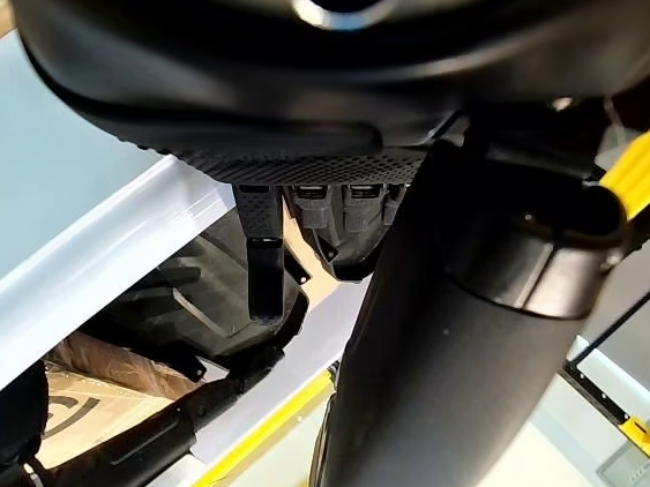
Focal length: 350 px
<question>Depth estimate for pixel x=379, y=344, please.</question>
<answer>Depth: 2.6 inches.</answer>
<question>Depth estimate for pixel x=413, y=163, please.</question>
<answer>Depth: 3.2 inches.</answer>
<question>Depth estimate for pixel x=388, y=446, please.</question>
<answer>Depth: 2.8 inches.</answer>
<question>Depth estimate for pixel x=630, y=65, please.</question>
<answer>Depth: 1.8 inches.</answer>
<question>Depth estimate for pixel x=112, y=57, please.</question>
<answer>Depth: 1.9 inches.</answer>
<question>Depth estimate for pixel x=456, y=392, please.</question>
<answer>Depth: 2.4 inches.</answer>
